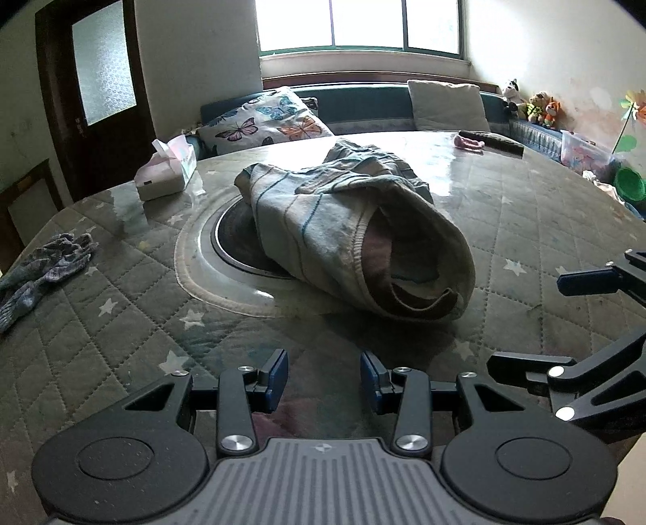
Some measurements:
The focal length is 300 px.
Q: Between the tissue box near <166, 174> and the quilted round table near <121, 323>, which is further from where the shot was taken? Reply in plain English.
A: Looking at the quilted round table near <121, 323> and the tissue box near <166, 174>, the one further back is the tissue box.
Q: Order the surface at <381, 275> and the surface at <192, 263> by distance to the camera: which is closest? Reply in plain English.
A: Comparing the surface at <381, 275> with the surface at <192, 263>, the nearer to the camera is the surface at <381, 275>.
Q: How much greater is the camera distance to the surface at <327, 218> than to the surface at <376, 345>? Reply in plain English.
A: Along the optical axis, the surface at <327, 218> is offset behind the surface at <376, 345> by 1.5 inches.
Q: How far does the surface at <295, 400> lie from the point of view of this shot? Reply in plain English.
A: The surface at <295, 400> is at a depth of 6.5 inches.
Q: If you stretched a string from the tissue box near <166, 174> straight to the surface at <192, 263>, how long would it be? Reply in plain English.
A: The tissue box near <166, 174> and the surface at <192, 263> are 9.3 inches apart.
